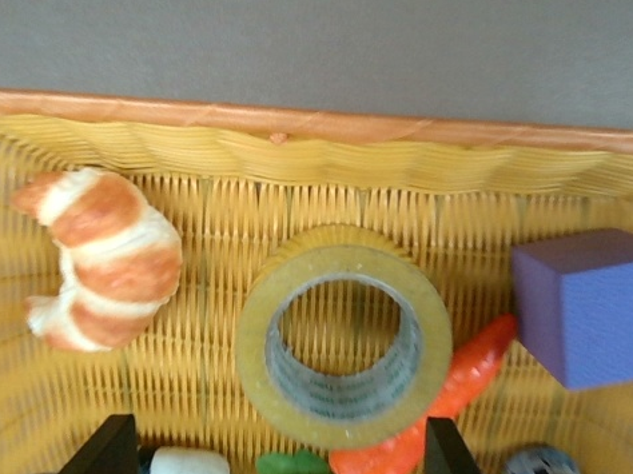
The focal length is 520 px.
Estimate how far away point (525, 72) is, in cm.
28.0
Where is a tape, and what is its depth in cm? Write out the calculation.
Location: (330, 411)
Opposite edges: (265, 417), (416, 266)
Size in pixels = √((416 − 265)² + (417 − 266)²) = 214 px
Actual size ≈ 11.1 cm
Depth = focal length × actual size / size in pixels = 520 × 11.1 / 214 = 27.0 cm
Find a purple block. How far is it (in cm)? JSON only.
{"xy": [604, 295], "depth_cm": 24.1}
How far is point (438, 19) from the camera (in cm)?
27.4
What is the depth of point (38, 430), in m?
0.303
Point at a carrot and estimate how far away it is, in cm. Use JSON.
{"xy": [371, 471], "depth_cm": 29.0}
